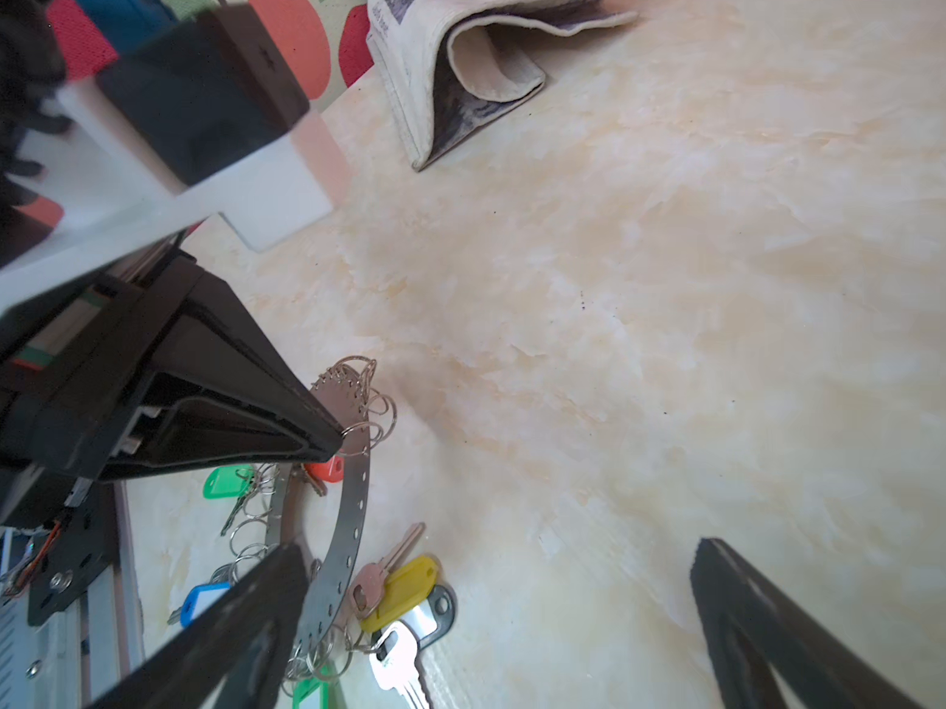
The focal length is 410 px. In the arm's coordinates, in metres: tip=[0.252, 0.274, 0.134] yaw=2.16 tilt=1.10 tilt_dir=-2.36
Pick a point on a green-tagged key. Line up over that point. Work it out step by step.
Green-tagged key: at (226, 484)
Going straight down, the gripper lands at: (588, 594)
Gap right in the image: about -0.255 m
Gap up in the image: about 0.069 m
Image right, in the arm's axes = (cos(yaw), sin(yaw)) = (cos(2.16), sin(2.16)) = (-0.556, 0.831)
Image up, in the arm's axes = (-sin(yaw), cos(yaw)) = (-0.831, -0.556)
Move = gap right * image right + gap up * image up = -0.255 * (-0.556, 0.831) + 0.069 * (-0.831, -0.556) = (0.084, -0.250) m
Goal = tip + move = (0.252, 0.274) + (0.084, -0.250) = (0.336, 0.024) m
Distance to move = sqrt(0.084^2 + (-0.250)^2) = 0.264 m
Lined up already (within 0.02 m)? 0.264 >= 0.02, so no
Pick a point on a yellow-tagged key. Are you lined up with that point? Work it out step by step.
Yellow-tagged key: at (409, 585)
Going straight down, the gripper lands at: (588, 594)
Gap right in the image: about -0.095 m
Gap up in the image: about 0.006 m
Image right, in the arm's axes = (cos(yaw), sin(yaw)) = (cos(2.16), sin(2.16)) = (-0.556, 0.831)
Image up, in the arm's axes = (-sin(yaw), cos(yaw)) = (-0.831, -0.556)
Move = gap right * image right + gap up * image up = -0.095 * (-0.556, 0.831) + 0.006 * (-0.831, -0.556) = (0.048, -0.082) m
Goal = tip + move = (0.252, 0.274) + (0.048, -0.082) = (0.300, 0.192) m
Distance to move = sqrt(0.048^2 + (-0.082)^2) = 0.095 m
Lined up (within 0.02 m)? 0.095 >= 0.02, so no
